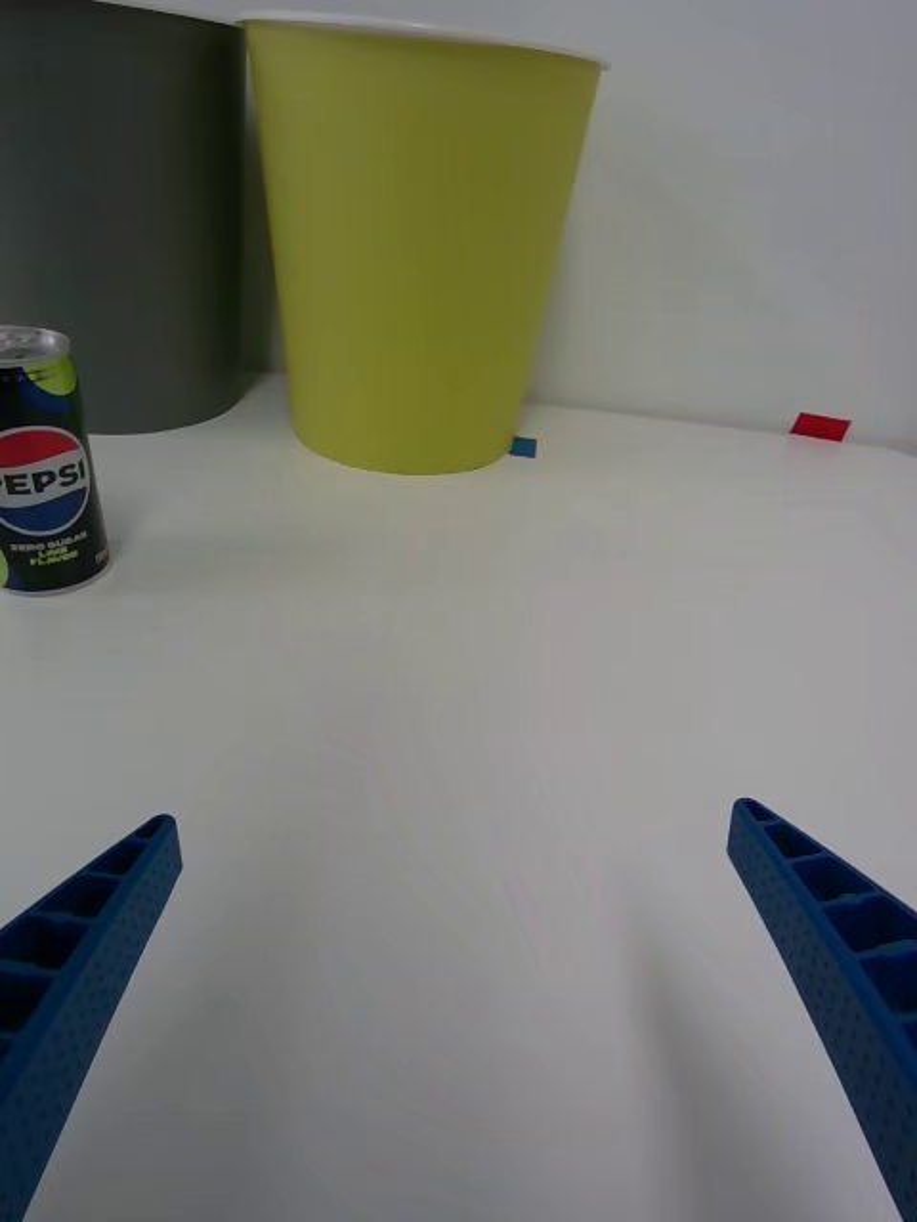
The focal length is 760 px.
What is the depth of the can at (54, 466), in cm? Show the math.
True size ≈ 10.8 cm
Edge pixels: (54, 333), (54, 589)
Apparent size = 589 − 333 = 256 px
Depth = focal length × true size / apparent size = 760 × 10.8 / 256 = 32.1 cm
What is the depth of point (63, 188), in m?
0.404
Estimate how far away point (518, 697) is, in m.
0.305
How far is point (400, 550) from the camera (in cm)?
39.8
